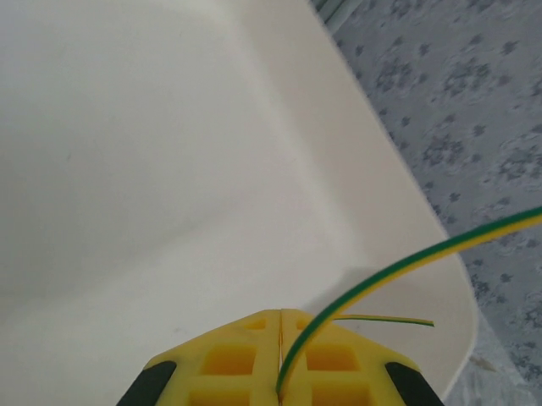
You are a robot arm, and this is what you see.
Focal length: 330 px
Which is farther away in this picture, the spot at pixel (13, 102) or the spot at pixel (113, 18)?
the spot at pixel (113, 18)
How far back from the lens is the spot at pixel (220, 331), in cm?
8 centimeters
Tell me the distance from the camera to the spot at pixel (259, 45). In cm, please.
30 centimeters
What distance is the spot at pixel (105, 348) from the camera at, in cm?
16 centimeters
